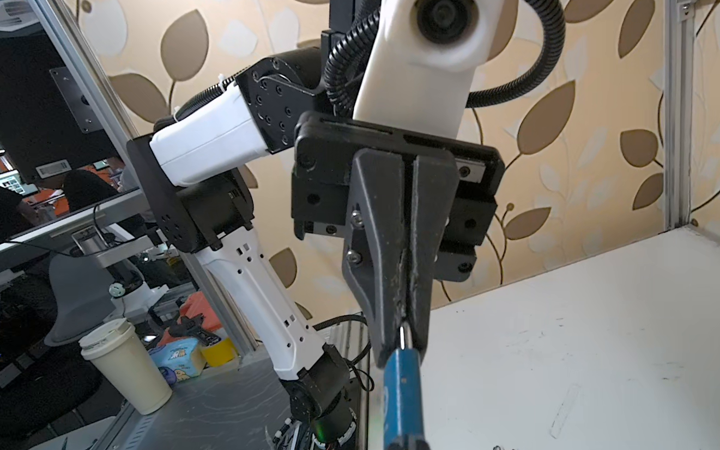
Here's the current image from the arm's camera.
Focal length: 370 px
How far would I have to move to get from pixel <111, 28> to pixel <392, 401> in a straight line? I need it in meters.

about 0.826 m

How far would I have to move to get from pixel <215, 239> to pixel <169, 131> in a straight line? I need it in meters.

about 0.120 m

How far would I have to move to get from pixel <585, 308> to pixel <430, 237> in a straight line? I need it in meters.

about 0.609 m

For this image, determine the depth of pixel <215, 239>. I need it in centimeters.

about 45.3 cm

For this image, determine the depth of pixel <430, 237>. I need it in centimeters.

about 14.1 cm

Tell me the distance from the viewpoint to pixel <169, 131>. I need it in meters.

about 0.389 m

